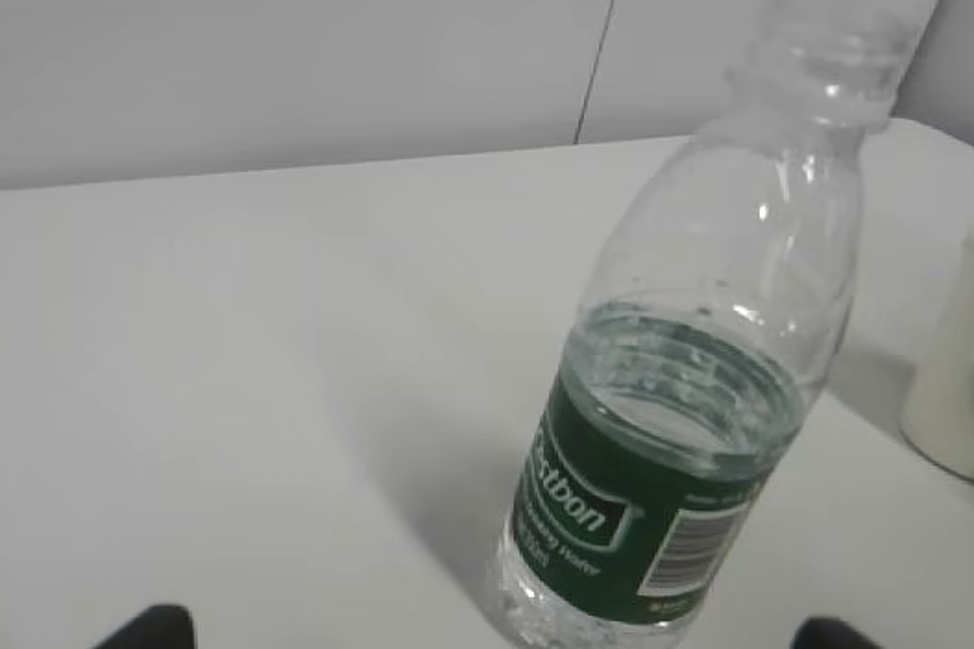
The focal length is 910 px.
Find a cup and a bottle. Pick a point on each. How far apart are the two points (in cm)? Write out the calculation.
Cup: at (958, 370), depth ≈ 34.3 cm
Bottle: at (679, 426), depth ≈ 20.1 cm
Gap across the image ≈ 13.5 cm
Depth gap = 34.3 − 20.1 = 14.2 cm
Straight-line distance = √(gap across the image² + depth gap²) = √(13.5² + 14.2²) = 19.6 cm
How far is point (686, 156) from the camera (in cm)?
20.2
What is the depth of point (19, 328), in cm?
31.7
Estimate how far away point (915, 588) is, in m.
0.304
